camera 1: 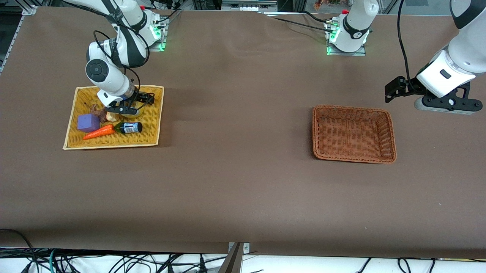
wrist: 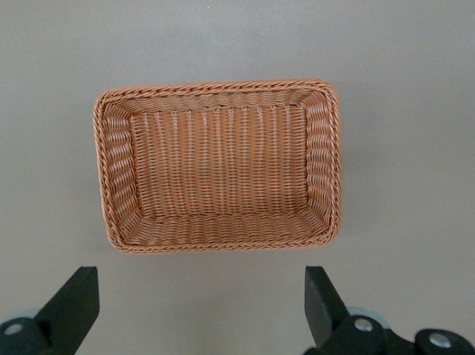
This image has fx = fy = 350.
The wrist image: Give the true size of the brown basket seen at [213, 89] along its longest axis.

~13 in

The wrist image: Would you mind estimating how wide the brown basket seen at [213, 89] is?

~9 in

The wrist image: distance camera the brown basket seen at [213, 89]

~19 in

